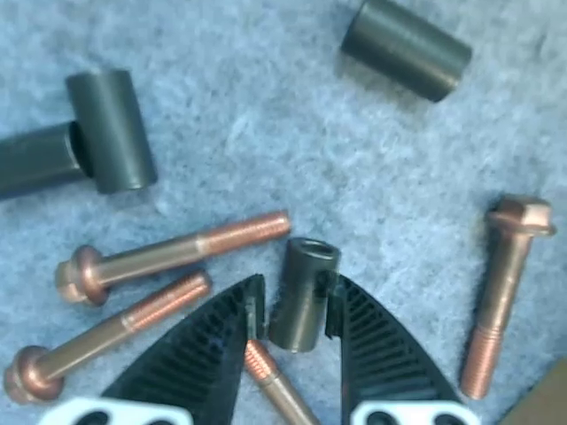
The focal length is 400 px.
### Distance of the point at (256, 400) from the lens, in mm? Digits only.
148

### I want to know how far the point at (233, 108) is from the camera. [mm] Digits only.
127

### How far are the point at (419, 161) and the point at (47, 163) from each other, in mm? Digits only.
114

### Please report the distance between the lens and the point at (96, 48). [mm] Digits only.
122

### Let me know the depth of the point at (240, 168). [mm] Digits only.
131

### distance camera the point at (419, 161)
[mm] Digits only.
132

### What depth does the camera see the point at (47, 163) at, in mm? Digits only.
116

